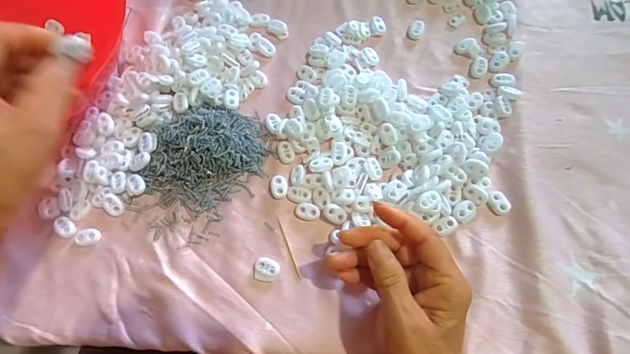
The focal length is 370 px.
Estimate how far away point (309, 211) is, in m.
0.341
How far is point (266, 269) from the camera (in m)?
0.324
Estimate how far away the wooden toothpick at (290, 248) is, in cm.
33.4
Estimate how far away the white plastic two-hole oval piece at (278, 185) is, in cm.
35.1
